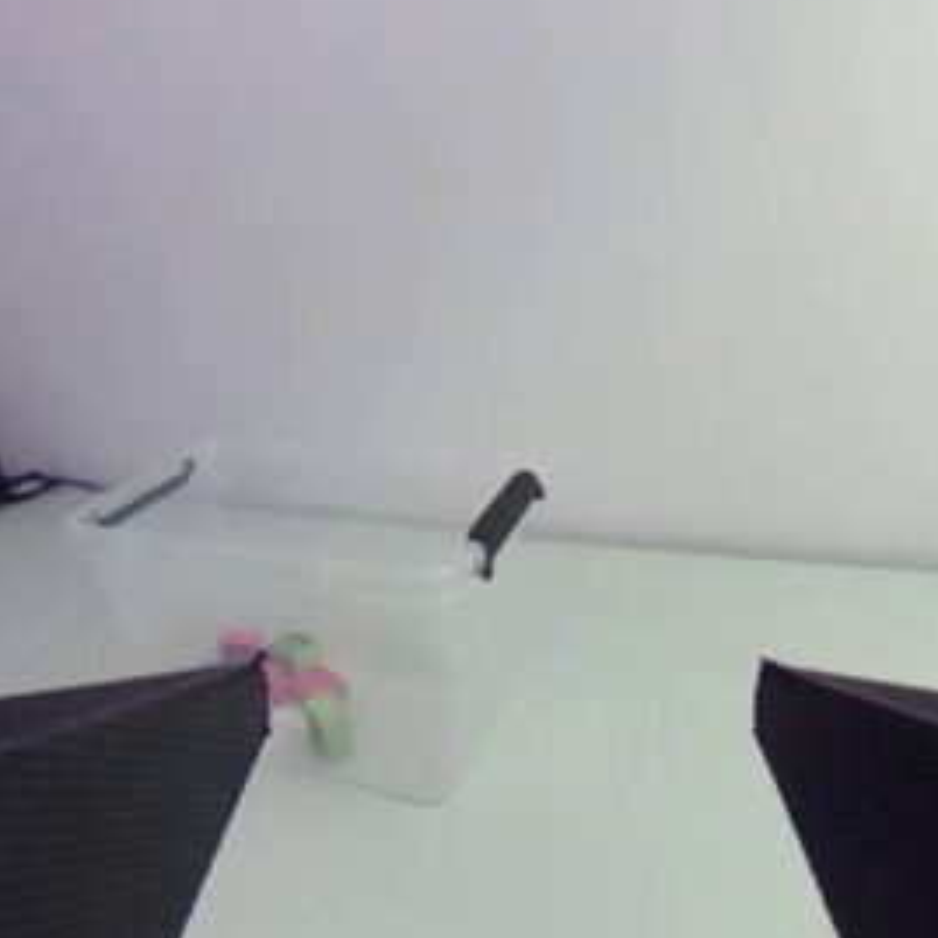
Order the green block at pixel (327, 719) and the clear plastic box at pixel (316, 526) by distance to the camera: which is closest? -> green block
